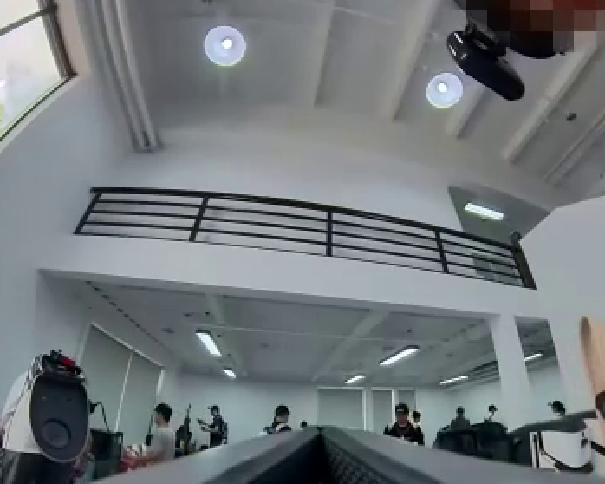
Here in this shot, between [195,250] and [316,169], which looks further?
[316,169]

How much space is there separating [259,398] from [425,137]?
21.886ft

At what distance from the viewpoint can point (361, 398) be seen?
5.710 metres

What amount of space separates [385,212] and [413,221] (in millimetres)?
397

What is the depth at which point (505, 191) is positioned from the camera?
4.354 meters

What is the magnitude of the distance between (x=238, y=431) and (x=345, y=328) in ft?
12.396

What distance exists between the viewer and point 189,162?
369.2 centimetres

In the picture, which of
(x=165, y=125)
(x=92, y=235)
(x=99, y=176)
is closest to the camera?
(x=92, y=235)

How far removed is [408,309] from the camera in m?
2.563

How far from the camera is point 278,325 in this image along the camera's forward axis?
12.029ft

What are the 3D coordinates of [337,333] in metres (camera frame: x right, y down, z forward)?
(0.529, 1.392, 3.776)

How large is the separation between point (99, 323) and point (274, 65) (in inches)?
194.60

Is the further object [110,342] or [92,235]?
[110,342]

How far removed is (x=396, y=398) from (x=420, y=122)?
21.037ft

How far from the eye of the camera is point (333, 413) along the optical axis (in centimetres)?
535.5

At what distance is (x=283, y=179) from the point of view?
364.3cm

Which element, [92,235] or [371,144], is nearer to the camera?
[92,235]

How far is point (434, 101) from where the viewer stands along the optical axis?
3.338 meters

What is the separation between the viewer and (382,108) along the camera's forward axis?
480.2cm

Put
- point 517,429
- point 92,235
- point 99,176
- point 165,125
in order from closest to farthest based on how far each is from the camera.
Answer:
point 517,429
point 92,235
point 99,176
point 165,125

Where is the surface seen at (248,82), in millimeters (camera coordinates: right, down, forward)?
(-937, -2827, 4400)

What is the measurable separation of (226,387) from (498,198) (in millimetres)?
7184

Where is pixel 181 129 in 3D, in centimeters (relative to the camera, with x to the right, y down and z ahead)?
(-191.7, -185.4, 399.3)
